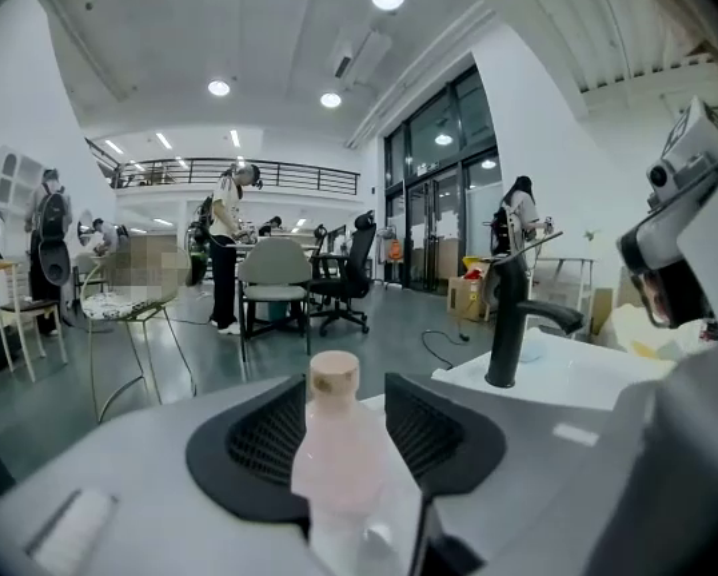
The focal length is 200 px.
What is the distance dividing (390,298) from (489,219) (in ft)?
7.158

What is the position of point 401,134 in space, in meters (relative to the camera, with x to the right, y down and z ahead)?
(1.187, -4.223, 4.657)

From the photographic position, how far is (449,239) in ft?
12.395

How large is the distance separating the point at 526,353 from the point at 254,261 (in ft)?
4.009

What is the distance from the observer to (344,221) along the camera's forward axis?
20.319ft

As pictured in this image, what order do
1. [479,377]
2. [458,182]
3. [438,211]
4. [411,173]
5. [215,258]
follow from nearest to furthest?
[479,377], [215,258], [458,182], [438,211], [411,173]

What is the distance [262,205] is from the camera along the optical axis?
5199mm

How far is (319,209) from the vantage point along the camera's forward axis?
5663mm

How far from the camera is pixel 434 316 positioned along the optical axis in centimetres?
244.1

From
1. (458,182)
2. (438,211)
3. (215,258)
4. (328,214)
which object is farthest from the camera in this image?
(328,214)

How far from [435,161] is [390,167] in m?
1.789

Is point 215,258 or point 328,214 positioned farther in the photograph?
point 328,214

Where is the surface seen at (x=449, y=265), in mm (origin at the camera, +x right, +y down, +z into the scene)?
(1804, -446, 3831)

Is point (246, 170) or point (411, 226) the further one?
point (411, 226)

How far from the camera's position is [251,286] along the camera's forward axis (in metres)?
1.214

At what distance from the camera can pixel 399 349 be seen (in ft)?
4.991

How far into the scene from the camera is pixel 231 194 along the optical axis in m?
1.468

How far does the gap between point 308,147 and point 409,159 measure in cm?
311.1

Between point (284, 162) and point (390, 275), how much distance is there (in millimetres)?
4585

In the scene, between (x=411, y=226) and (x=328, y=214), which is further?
(x=328, y=214)

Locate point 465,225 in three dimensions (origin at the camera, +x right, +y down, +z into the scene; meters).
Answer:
(1.952, -1.138, 3.360)

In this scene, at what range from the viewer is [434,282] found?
4240mm

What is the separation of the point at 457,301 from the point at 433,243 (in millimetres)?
2081
